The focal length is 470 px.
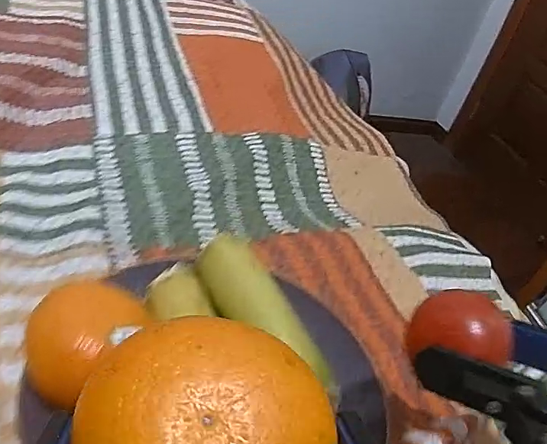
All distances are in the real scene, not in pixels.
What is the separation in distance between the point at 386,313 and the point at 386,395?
0.069 m

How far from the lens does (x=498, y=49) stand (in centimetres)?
188.5

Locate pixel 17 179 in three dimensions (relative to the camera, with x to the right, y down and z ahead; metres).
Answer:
(-0.195, -0.039, 0.325)

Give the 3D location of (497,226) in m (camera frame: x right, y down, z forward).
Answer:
(0.978, -0.011, 1.885)

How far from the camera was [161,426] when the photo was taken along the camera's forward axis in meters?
0.086

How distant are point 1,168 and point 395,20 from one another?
1.694 metres

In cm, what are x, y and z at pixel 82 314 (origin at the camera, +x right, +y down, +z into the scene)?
(-8.5, 4.0, 19.3)

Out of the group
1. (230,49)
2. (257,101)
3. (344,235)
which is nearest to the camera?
(344,235)

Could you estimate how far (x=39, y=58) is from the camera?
39.3 centimetres

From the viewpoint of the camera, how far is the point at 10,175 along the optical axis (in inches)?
12.84

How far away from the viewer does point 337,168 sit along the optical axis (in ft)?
1.575

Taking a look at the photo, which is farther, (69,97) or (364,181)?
(364,181)

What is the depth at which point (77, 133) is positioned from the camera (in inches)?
14.58

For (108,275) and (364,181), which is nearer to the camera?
(108,275)

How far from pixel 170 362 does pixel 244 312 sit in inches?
5.85

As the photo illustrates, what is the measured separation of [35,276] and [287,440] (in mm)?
233

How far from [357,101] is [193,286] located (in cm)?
132.7

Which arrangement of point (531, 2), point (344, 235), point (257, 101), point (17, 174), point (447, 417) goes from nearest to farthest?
point (447, 417)
point (17, 174)
point (344, 235)
point (257, 101)
point (531, 2)

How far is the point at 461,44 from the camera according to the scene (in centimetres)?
196.5

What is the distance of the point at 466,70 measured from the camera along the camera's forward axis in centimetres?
205.8

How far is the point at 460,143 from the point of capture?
7.064 feet

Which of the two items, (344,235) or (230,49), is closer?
(344,235)

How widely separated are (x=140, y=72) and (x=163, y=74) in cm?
2.4
